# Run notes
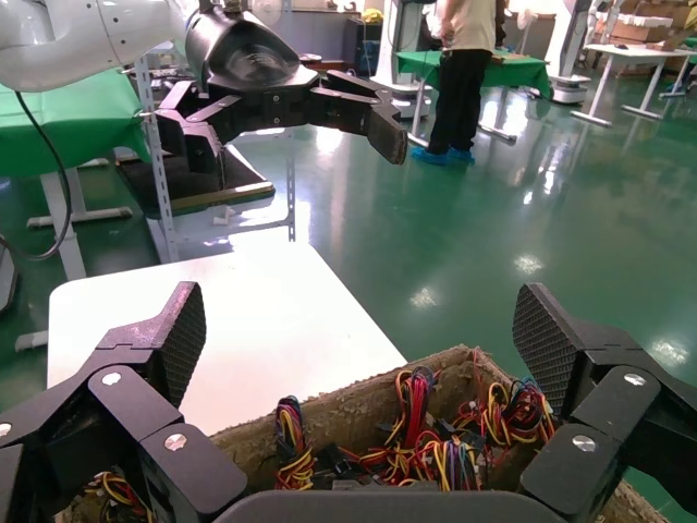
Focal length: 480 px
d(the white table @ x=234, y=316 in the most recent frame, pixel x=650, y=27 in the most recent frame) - 547 cm.
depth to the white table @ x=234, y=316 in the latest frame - 90 cm.
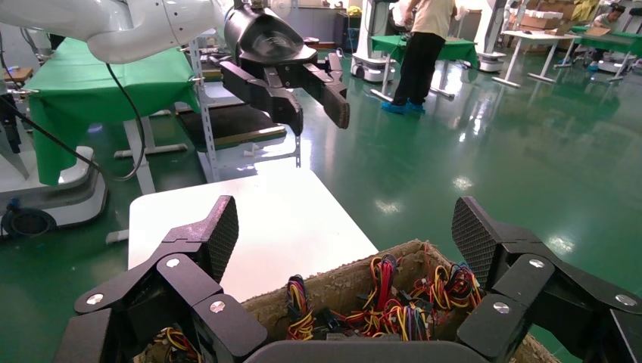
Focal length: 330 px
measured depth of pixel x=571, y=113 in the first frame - 449 cm.
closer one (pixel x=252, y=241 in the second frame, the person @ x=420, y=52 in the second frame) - Pixel x=252, y=241 in the second frame.
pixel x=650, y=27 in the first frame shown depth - 471 cm.
